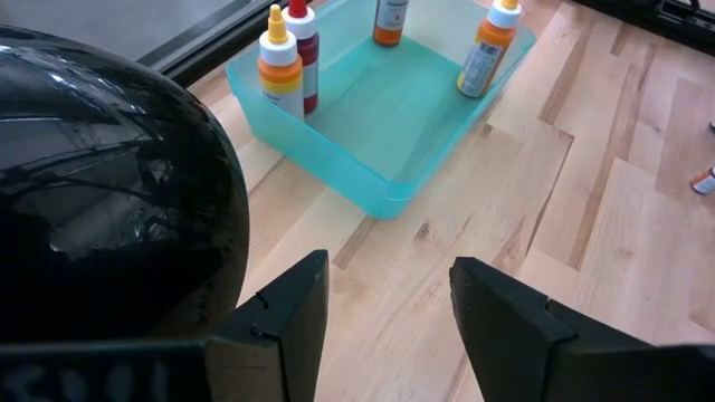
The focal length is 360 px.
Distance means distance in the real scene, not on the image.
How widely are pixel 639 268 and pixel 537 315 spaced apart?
31.7cm

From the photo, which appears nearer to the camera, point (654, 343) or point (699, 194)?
point (654, 343)

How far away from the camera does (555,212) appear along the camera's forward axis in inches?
12.95

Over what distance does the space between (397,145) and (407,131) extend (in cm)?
2.3

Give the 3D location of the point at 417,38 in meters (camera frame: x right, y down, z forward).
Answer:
(0.070, -0.205, 0.444)

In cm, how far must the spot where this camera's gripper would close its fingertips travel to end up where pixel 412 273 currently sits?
18.1

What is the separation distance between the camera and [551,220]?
1.063ft

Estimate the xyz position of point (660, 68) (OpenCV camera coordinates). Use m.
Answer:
(0.388, -0.175, 0.462)

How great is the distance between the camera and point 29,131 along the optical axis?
86 millimetres

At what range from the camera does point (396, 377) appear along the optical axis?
0.799 ft

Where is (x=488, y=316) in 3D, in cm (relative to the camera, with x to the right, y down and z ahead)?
(2.9, 2.5, 8.2)

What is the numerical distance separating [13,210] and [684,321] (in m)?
0.406

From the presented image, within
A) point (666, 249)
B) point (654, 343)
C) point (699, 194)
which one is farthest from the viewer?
point (699, 194)

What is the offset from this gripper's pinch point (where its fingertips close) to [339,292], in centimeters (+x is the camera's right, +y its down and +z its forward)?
(-2.6, 4.6, 16.1)

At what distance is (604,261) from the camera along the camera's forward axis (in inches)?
12.10

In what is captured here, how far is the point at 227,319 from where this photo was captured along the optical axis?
0.214 ft

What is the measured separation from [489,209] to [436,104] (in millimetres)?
133

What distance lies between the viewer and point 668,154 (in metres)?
0.383

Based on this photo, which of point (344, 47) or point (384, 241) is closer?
point (384, 241)

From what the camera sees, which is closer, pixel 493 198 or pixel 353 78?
pixel 493 198

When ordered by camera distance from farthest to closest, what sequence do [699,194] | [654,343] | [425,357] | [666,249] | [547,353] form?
[699,194] > [666,249] > [654,343] > [425,357] > [547,353]

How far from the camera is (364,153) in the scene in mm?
343

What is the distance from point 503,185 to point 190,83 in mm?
326

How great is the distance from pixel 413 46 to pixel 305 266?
0.409 metres

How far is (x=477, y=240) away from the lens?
12.05 inches

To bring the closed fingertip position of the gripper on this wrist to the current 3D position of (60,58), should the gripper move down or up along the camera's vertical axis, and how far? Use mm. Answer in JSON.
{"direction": "up", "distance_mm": 60}

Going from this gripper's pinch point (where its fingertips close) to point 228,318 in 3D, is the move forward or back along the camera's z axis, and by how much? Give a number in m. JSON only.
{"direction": "back", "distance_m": 0.044}
